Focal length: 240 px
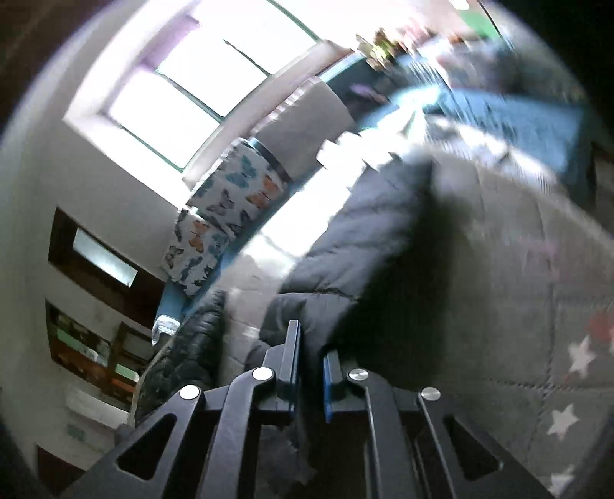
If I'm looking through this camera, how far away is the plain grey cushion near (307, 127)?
About 1.38 meters from the camera.
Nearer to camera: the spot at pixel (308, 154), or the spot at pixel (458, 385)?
The spot at pixel (458, 385).
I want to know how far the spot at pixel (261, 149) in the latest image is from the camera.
Estimated at 1.51 meters.
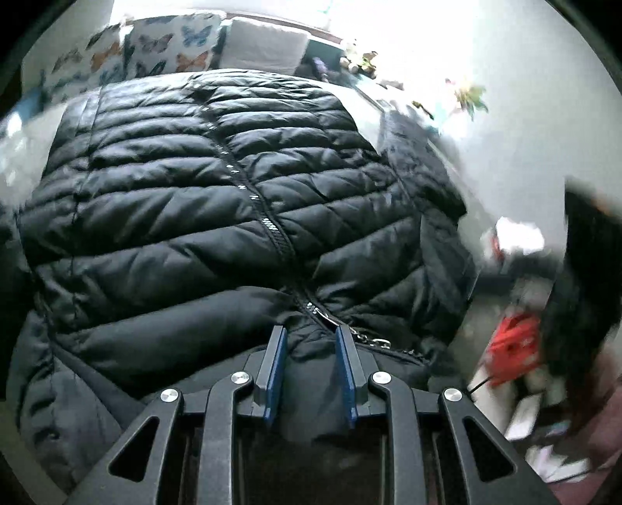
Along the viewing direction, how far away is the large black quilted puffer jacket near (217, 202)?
Close to 0.15 meters.
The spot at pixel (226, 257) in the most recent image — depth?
Maybe 0.13 meters.
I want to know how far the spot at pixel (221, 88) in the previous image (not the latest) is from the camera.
It's about 1.77 meters away.
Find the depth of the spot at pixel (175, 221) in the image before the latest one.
It's roughly 1.68 meters from the lens.
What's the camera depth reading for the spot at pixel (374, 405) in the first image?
The camera is 0.06 meters from the spot at pixel (374, 405) in the first image.
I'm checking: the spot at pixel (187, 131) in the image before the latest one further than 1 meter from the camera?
yes
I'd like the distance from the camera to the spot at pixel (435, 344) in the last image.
About 0.16 meters from the camera.
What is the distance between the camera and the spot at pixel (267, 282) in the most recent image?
I'd say 0.14 meters.
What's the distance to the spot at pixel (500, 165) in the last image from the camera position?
Estimated at 1.03 meters.
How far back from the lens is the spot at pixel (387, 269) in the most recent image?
About 0.18 meters.
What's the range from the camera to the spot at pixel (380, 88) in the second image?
1.33 meters, roughly.
